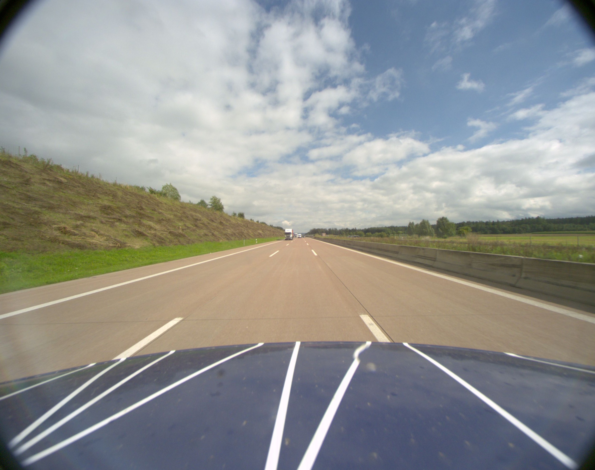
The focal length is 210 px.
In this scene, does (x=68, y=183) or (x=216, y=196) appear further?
(x=216, y=196)

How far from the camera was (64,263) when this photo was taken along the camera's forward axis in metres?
11.8

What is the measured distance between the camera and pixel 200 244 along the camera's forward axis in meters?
28.3

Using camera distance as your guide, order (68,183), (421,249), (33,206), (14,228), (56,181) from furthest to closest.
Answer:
(68,183) > (56,181) > (33,206) > (14,228) > (421,249)

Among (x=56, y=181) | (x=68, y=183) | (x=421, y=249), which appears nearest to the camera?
(x=421, y=249)

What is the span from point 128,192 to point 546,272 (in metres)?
40.6

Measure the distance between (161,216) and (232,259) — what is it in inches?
834

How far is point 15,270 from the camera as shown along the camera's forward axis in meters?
9.59

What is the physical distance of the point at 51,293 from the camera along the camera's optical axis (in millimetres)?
6881

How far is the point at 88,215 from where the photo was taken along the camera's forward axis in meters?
18.2

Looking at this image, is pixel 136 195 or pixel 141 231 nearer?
pixel 141 231

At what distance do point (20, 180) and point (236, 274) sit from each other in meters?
21.7

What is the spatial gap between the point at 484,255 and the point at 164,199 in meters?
46.2

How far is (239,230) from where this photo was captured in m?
59.8

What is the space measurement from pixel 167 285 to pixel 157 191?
45548 millimetres

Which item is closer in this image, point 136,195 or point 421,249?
point 421,249

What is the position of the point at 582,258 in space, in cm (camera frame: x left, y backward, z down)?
(-778, -573, 59)

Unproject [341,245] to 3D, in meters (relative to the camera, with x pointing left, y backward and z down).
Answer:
(-5.91, -28.89, 1.14)

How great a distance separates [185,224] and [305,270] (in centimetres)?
2977

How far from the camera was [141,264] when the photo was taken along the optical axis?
1368 cm

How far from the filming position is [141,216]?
2486cm

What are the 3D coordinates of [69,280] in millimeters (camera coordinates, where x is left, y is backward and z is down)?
(9182, -8366, 1733)

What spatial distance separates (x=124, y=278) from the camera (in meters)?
9.22
